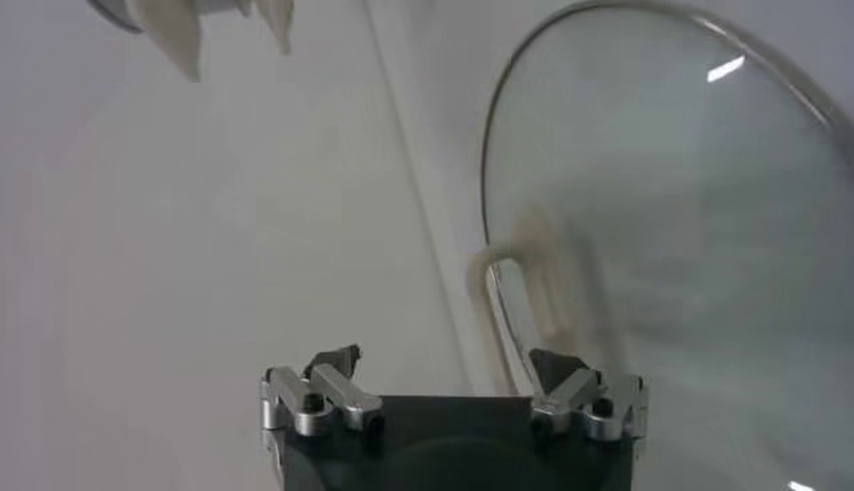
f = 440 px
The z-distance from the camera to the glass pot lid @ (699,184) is 16.8 cm.
